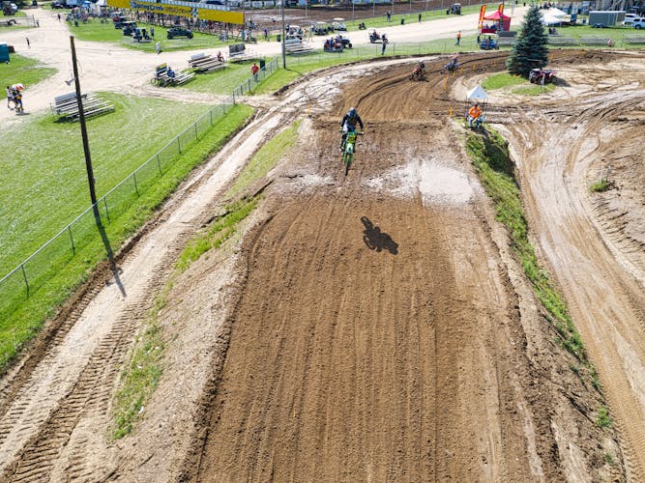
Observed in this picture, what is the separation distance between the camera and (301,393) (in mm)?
13158

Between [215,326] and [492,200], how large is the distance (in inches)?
570

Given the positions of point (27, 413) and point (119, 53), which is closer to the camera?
point (27, 413)

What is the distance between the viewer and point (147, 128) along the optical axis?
39.0 meters

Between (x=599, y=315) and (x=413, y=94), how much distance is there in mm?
28658

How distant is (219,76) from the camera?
54.4 meters

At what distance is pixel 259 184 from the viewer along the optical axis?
26.1 meters

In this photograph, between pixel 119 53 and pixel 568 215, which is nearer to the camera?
pixel 568 215

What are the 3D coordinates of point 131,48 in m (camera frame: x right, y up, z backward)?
(-26.67, 26.86, -71.19)

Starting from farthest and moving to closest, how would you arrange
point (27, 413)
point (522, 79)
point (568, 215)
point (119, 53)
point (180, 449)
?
point (119, 53) > point (522, 79) > point (568, 215) > point (27, 413) > point (180, 449)

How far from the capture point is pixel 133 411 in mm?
14472

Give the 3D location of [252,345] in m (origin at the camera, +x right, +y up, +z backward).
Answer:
(-2.02, -3.02, -14.90)

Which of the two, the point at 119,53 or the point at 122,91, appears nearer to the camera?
the point at 122,91

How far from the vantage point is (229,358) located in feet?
47.5

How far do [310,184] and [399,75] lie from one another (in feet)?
98.0

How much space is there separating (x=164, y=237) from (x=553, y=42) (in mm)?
58929

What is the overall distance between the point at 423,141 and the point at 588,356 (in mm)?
15634

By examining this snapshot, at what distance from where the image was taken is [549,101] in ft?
142

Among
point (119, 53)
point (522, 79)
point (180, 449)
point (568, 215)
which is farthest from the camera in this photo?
point (119, 53)

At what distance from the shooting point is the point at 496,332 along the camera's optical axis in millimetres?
15215

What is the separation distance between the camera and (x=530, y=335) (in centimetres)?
1586

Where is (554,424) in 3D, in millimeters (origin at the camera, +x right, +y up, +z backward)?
(5829, -4604, -12999)

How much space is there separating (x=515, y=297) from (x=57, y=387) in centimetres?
1542
